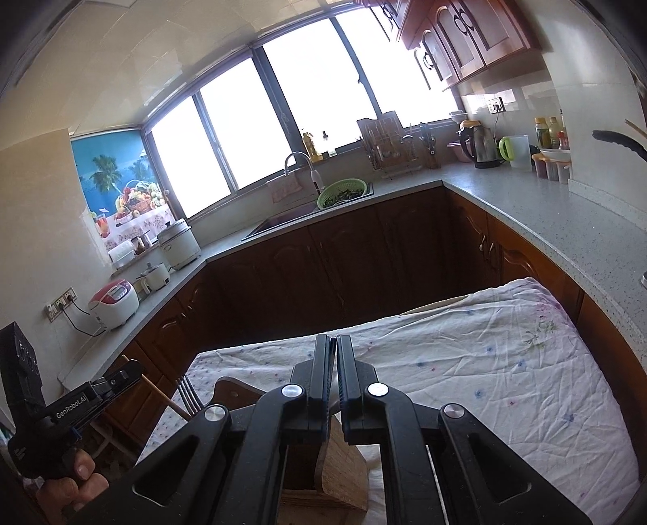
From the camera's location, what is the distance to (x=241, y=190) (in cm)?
192.9

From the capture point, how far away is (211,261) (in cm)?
143.8

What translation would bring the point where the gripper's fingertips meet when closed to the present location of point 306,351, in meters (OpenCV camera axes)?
(-0.042, 0.100, 0.317)

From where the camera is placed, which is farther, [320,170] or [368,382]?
[320,170]

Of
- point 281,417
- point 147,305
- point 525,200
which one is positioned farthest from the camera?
point 147,305

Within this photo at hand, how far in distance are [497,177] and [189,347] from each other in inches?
66.27

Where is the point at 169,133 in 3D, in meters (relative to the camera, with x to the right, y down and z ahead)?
(-1.534, -1.386, 1.732)

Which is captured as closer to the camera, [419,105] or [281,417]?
[281,417]

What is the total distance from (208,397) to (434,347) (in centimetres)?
43.1

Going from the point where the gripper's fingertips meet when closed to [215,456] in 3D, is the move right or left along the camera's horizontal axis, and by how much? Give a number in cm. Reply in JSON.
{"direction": "left", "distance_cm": 3.0}

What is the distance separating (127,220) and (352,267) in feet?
5.957

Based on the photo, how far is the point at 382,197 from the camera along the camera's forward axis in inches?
44.48

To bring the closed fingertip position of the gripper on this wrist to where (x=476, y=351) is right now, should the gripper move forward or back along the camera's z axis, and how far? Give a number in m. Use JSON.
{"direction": "forward", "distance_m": 0.174}

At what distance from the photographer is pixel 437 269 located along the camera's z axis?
1.257m

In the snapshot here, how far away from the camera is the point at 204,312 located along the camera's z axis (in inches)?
52.74

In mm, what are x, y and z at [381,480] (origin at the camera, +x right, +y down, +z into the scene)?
(58, 227, 205)

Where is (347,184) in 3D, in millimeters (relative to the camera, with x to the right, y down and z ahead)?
(114, -565, 1438)

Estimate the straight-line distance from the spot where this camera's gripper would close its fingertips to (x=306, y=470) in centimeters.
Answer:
12.3

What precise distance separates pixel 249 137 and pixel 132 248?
1273mm

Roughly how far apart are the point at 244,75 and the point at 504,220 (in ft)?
6.993

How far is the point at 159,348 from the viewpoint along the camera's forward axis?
0.972 metres

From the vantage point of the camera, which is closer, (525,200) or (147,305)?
(525,200)

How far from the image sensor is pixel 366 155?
1504mm

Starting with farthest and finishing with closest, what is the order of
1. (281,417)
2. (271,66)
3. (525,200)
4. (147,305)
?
1. (271,66)
2. (147,305)
3. (525,200)
4. (281,417)

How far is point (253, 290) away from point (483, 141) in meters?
1.561

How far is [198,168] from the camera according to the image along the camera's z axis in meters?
1.900

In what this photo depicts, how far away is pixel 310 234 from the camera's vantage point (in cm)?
127.6
